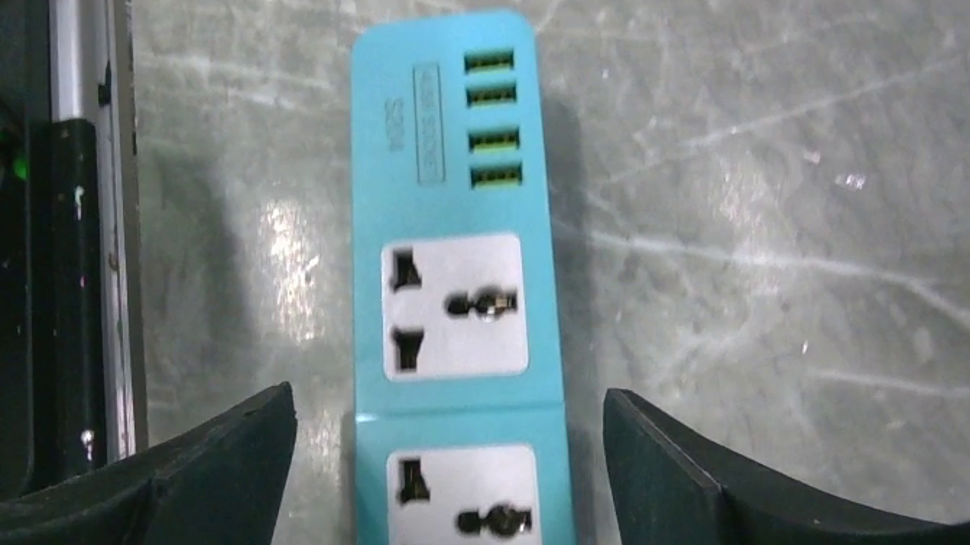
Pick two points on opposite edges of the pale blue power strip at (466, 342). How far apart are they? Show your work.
True span ≈ 4.7 cm
Endpoints: (355, 346), (558, 340)
Span in pixels = √((558 − 355)² + (346 − 340)²) = 203 px
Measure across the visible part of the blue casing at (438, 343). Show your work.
True span ≈ 4.7 cm
Endpoints: (356, 346), (558, 340)
Span in pixels = √((558 − 356)² + (346 − 340)²) = 202 px
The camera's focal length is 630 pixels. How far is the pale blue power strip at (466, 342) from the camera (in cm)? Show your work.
Distance = focal length × true span ÷ span in pixels = 630 × 4.7 ÷ 203 = 14.6 cm
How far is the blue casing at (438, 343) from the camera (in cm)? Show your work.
Distance = focal length × true span ÷ span in pixels = 630 × 4.7 ÷ 202 = 14.7 cm
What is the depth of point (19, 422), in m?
0.173
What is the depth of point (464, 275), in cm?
14.9
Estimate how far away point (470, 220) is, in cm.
15.2
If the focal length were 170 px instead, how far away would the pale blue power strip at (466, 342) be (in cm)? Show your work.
Distance = focal length × true span ÷ span in pixels = 170 × 4.7 ÷ 203 = 3.9 cm
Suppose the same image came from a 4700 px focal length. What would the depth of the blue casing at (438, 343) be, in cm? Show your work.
Distance = focal length × true span ÷ span in pixels = 4700 × 4.7 ÷ 202 = 109.4 cm
